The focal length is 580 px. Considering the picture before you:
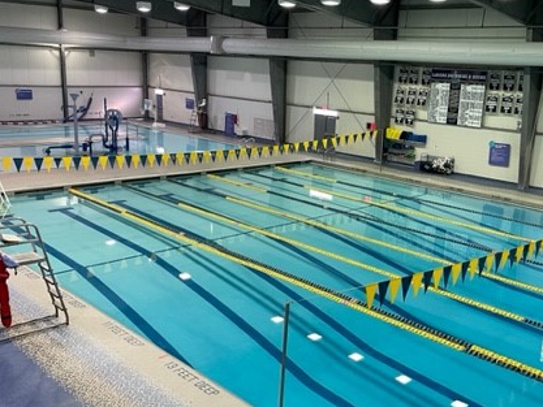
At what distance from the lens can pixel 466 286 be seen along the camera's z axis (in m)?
10.4

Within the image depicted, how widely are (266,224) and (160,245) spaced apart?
2784 millimetres

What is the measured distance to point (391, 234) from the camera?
13435 millimetres

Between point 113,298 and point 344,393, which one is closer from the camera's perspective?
point 344,393

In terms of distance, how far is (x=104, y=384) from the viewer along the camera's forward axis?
20.3ft

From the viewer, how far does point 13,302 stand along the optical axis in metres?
8.22

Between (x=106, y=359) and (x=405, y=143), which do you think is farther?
(x=405, y=143)

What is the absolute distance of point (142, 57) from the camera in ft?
114

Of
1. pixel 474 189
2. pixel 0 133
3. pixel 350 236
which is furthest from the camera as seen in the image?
pixel 0 133

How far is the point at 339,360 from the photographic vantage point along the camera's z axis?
7.70 m

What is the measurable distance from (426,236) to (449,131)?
763cm

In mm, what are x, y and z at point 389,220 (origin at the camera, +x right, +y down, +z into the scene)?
(3037, 434, 14649)

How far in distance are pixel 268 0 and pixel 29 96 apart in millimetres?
14521

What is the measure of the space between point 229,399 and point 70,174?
13.6 metres

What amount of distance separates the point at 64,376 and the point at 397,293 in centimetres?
559

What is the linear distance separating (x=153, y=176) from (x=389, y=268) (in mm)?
9538

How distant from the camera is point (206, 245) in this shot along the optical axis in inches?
478

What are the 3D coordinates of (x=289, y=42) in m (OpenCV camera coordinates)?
(0.68, -5.86, 21.25)

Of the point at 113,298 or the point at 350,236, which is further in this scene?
the point at 350,236

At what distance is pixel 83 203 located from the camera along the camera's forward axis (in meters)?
15.4

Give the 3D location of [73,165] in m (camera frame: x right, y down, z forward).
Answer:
(-6.52, -1.24, 19.81)

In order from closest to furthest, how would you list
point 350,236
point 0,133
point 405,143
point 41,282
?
point 41,282
point 350,236
point 405,143
point 0,133

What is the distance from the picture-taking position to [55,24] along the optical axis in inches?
1251
